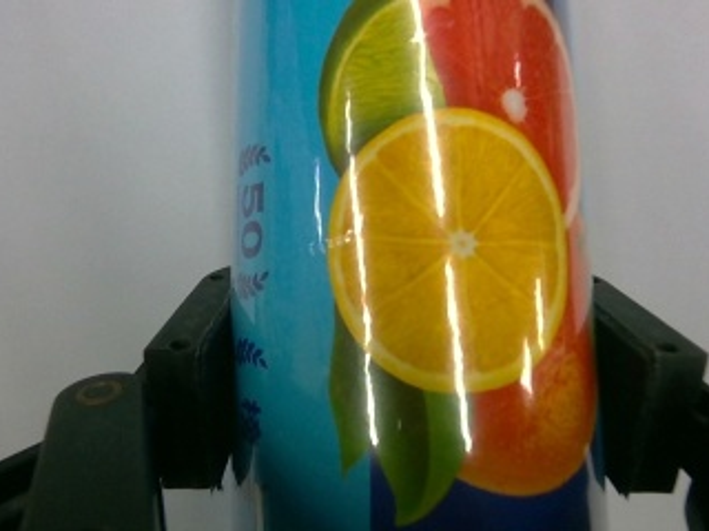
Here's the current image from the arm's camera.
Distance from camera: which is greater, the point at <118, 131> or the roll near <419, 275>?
point at <118, 131>
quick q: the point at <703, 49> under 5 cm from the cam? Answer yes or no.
No.
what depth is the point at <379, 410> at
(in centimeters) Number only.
6.1
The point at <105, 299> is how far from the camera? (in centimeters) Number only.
10.4
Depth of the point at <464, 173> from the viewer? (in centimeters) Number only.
6.3
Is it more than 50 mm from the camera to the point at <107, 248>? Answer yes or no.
Yes.
